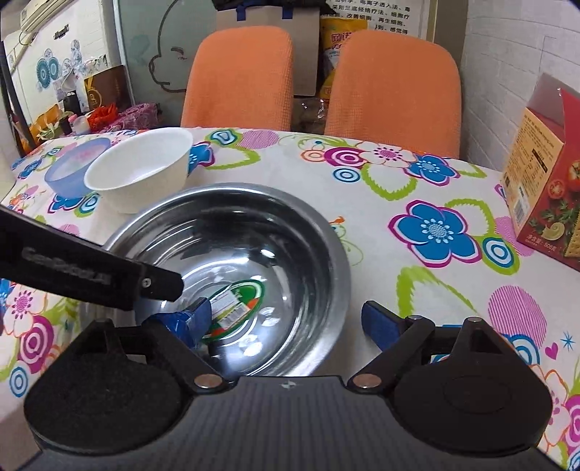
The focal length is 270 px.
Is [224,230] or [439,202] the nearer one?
[224,230]

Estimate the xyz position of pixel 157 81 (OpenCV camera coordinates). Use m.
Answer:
(-0.779, -0.913, 1.269)

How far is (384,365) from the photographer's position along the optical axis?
0.205 ft

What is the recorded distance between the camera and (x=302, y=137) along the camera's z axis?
1.087 ft

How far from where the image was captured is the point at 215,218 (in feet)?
0.590

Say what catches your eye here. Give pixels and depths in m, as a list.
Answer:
- sticker [237,308]: 0.163 m

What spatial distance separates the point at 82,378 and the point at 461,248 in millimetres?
245

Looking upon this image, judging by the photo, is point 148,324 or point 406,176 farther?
point 406,176

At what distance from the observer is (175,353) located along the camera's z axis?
66mm

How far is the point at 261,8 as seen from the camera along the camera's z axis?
74.0 centimetres

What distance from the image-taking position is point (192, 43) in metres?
1.078

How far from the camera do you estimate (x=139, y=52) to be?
113.7 centimetres

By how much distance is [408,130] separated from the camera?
64.0 centimetres

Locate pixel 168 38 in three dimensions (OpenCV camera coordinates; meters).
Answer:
(-0.661, -1.075, 1.067)

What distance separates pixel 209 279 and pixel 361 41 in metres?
0.726

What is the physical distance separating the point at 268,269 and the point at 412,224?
0.128m

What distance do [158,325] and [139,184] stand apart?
0.148 metres

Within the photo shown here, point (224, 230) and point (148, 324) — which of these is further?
point (224, 230)
